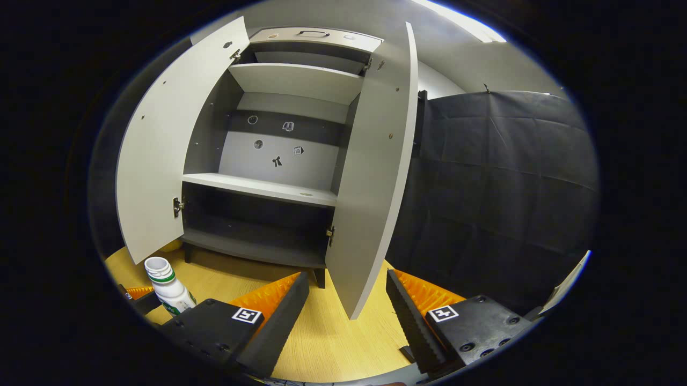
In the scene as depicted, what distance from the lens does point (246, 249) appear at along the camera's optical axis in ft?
1.496

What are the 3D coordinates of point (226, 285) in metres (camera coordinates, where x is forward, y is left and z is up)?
(0.405, 0.397, -0.337)

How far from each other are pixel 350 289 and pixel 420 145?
1248 mm

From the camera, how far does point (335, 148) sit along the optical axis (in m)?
0.670

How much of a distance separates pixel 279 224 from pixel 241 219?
6.69 inches

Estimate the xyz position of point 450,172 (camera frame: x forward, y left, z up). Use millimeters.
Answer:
(944, -676, 182)

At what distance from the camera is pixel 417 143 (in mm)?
1208

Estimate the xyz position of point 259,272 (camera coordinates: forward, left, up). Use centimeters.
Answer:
(53.4, 32.0, -32.2)

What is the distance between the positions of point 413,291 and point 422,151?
1276 mm

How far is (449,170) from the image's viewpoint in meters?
0.949

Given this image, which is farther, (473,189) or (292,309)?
(473,189)

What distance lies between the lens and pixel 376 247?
0.229 m

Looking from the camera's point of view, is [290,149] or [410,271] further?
[410,271]

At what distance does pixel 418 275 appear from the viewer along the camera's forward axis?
102.4 centimetres

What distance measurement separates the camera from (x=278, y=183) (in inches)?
24.08

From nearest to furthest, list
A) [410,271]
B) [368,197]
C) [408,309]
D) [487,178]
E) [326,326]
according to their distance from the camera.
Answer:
[408,309] → [368,197] → [326,326] → [487,178] → [410,271]

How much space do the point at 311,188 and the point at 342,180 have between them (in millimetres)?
246

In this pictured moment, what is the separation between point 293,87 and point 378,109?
0.453 metres

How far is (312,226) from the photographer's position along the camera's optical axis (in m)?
0.720

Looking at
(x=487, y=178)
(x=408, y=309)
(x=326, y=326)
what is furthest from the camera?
(x=487, y=178)

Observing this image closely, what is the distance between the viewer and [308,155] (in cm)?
65.0

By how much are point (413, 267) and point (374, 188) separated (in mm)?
1105

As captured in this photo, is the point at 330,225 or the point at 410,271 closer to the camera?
the point at 330,225
